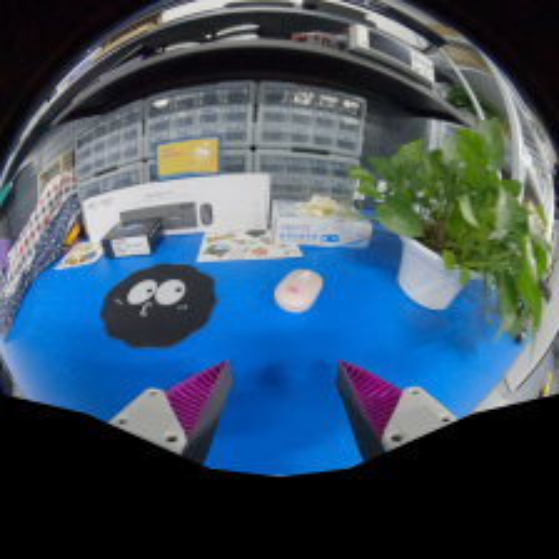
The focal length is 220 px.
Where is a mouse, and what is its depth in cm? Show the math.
Pixel: (298, 293)
Edges: (286, 277), (312, 304)
Apparent size = sqrt((312 - 286)^2 + (304 - 277)^2) = 37 px
True size ≈ 5.5 cm
Distance = focal length * true size / apparent size = 220 * 5.5 / 37 = 32.7 cm
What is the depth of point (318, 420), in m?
0.185
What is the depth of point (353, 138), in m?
0.464
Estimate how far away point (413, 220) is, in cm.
26.5
